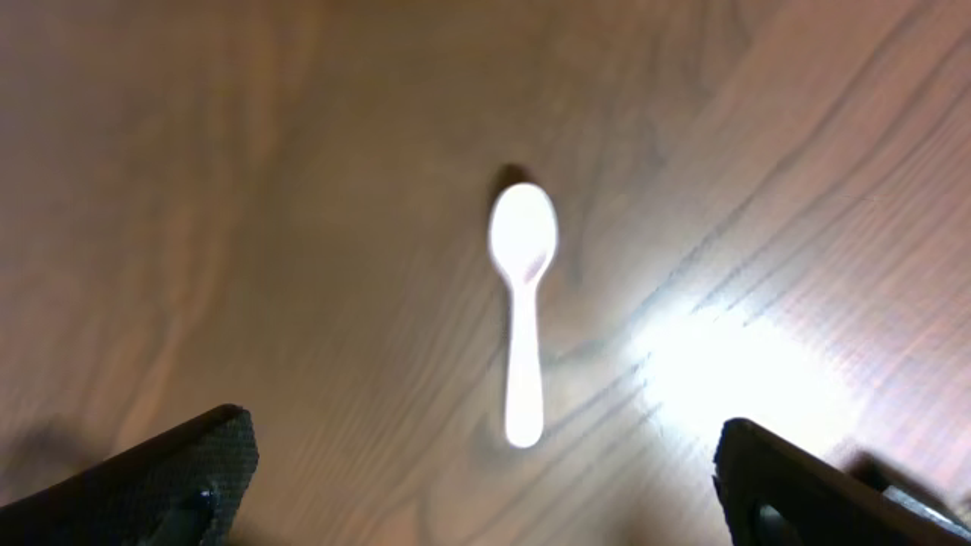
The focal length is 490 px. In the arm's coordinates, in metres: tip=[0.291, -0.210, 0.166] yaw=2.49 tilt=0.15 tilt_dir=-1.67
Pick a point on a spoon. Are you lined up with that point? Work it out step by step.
Spoon: at (521, 304)
Spot straight below the gripper: (508, 239)
Error right in the image ≈ 0.008 m
Error up in the image ≈ -0.037 m
Image right, in the arm's axes = (cos(yaw), sin(yaw)) = (cos(2.49), sin(2.49)) = (-0.795, 0.606)
Image up, in the arm's axes = (-sin(yaw), cos(yaw)) = (-0.606, -0.795)
Move = error right × image right + error up × image up = 0.008 × (-0.795, 0.606) + (-0.037) × (-0.606, -0.795) = (0.016, 0.034) m
Target = tip + move = (0.291, -0.210) + (0.016, 0.034) = (0.307, -0.176) m
Distance to move = √(0.016² + 0.034²) = 0.038 m
Lined up (within 0.02 m)? 0.038 ≥ 0.02, so no
